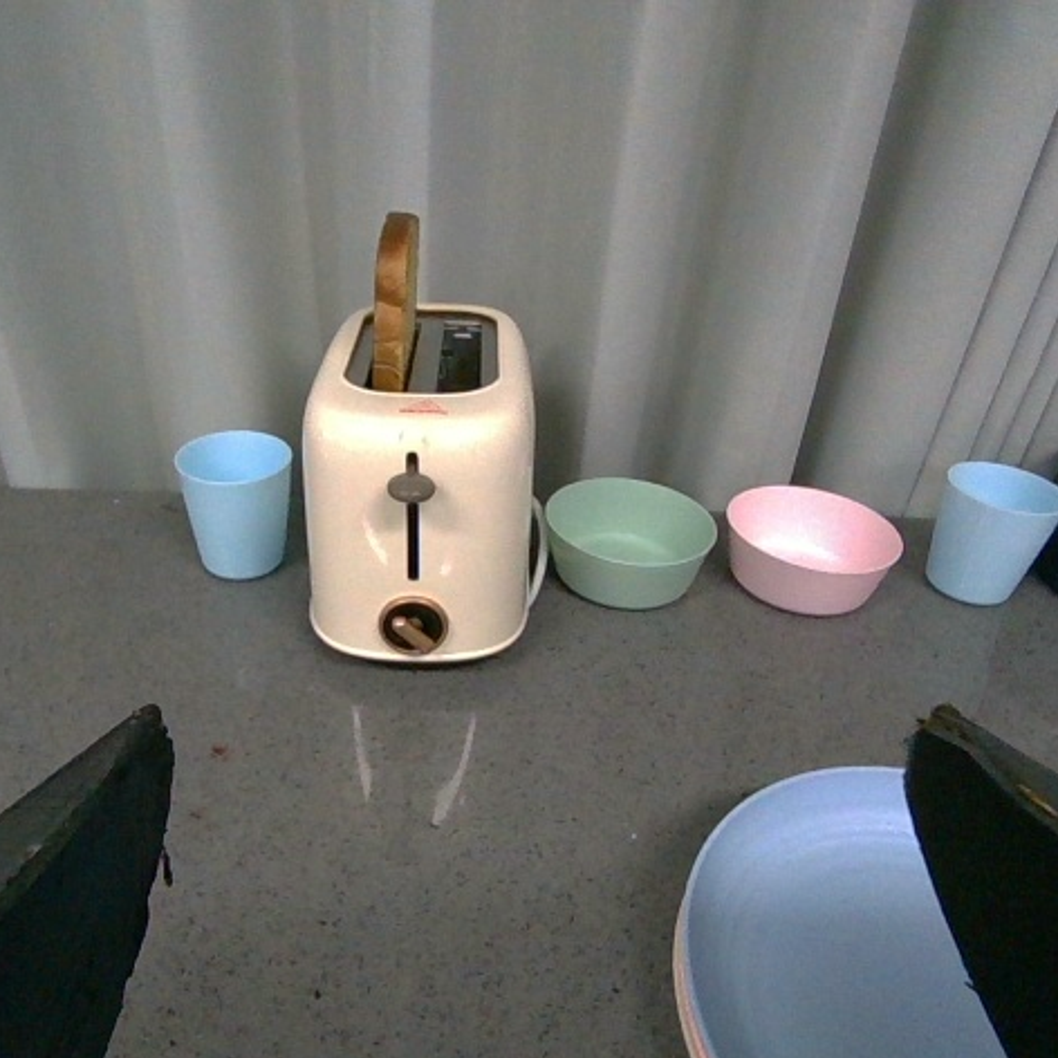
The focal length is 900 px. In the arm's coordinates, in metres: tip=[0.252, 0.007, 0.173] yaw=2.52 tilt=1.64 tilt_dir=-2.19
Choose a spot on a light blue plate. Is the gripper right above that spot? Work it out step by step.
Light blue plate: at (819, 962)
Where the gripper would land: below the picture
Offset right in the picture ≈ 0.153 m
Offset up in the picture ≈ 0.180 m
Picture right, in the arm's axes = (cos(yaw), sin(yaw)) = (cos(2.52), sin(2.52)) = (-0.813, 0.582)
Picture up, in the arm's axes = (-sin(yaw), cos(yaw)) = (-0.582, -0.813)
Move = offset right × picture right + offset up × picture up = 0.153 × (-0.813, 0.582) + 0.180 × (-0.582, -0.813) = (-0.229, -0.057) m
New position = tip + move = (0.252, 0.007) + (-0.229, -0.057) = (0.023, -0.050) m
Length of the move = √((-0.229)² + (-0.057)²) = 0.236 m
Lined up (within 0.02 m)? 0.236 ≥ 0.02, so no
